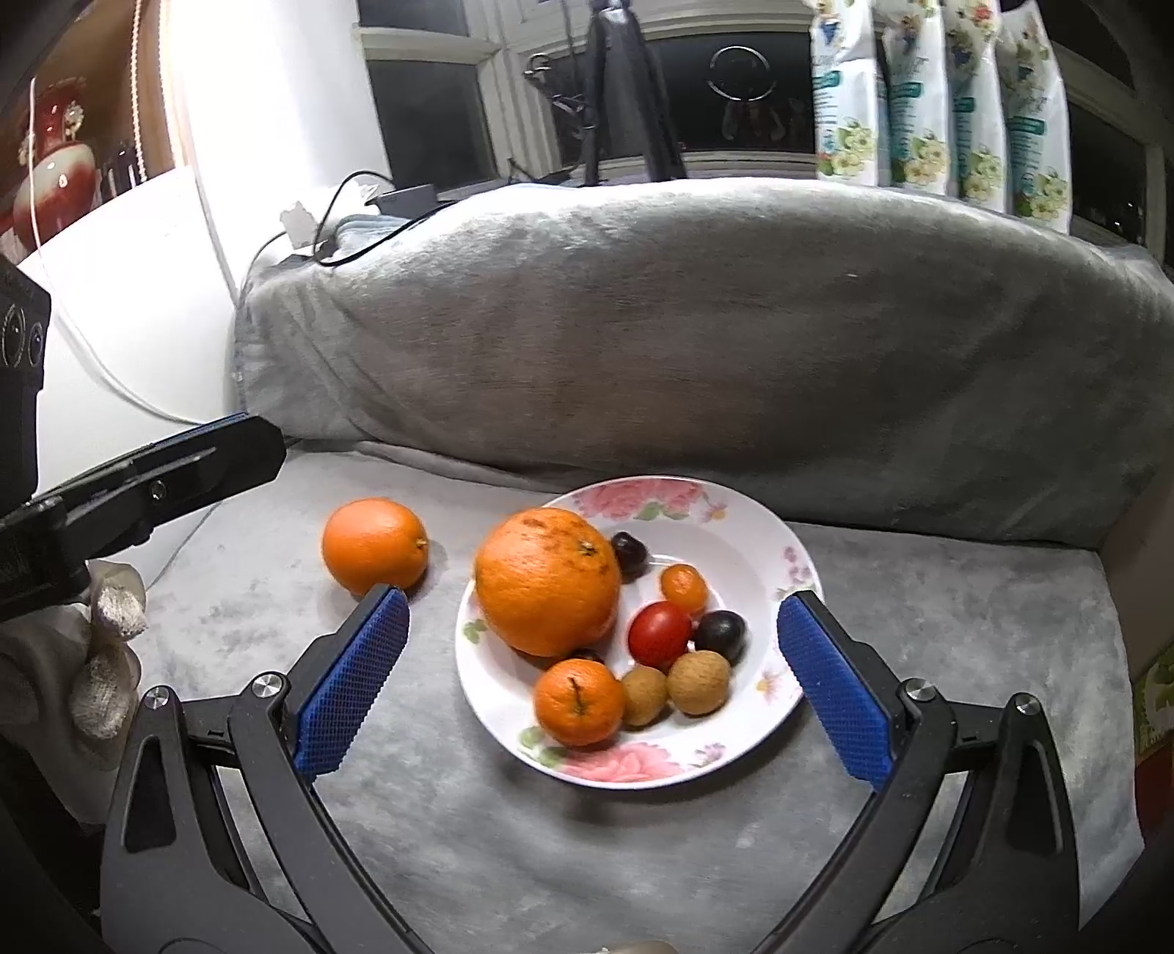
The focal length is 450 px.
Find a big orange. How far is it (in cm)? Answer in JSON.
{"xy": [544, 571], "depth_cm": 18.8}
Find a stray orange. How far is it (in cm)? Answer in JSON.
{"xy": [373, 541], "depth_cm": 24.2}
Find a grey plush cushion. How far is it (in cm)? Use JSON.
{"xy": [882, 359], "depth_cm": 18.2}
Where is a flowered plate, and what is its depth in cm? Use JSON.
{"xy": [748, 555], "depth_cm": 22.6}
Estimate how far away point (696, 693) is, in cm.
16.4
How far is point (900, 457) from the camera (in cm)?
20.9
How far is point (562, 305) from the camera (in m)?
0.224
